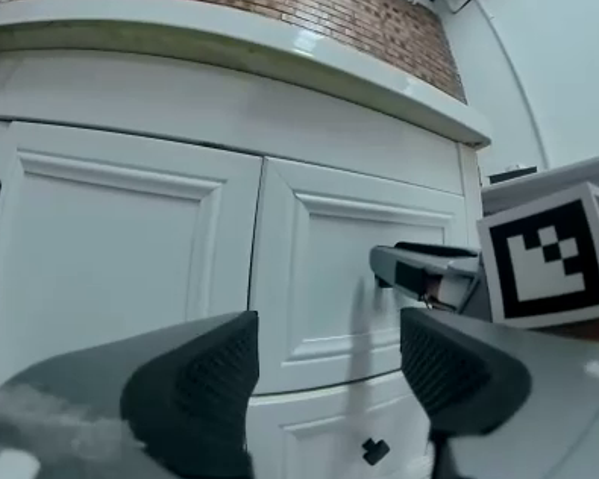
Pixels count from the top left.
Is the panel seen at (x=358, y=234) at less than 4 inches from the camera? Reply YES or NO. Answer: NO.
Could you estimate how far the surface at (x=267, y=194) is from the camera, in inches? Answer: 7.8 inches.
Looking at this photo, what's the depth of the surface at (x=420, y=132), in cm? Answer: 26.7 centimeters.
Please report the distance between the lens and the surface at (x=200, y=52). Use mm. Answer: 173 millimeters.
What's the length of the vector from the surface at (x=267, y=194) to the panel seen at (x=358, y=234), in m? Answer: 0.096 meters.
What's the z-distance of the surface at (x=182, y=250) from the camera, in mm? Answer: 184 millimeters.
